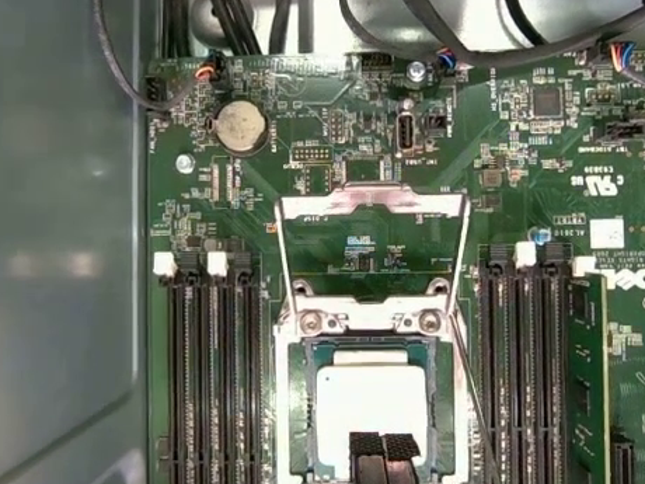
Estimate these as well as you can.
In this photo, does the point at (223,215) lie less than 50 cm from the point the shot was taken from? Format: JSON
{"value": true}
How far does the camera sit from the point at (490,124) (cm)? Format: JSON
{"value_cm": 21.9}
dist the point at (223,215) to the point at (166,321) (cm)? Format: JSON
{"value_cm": 4.9}
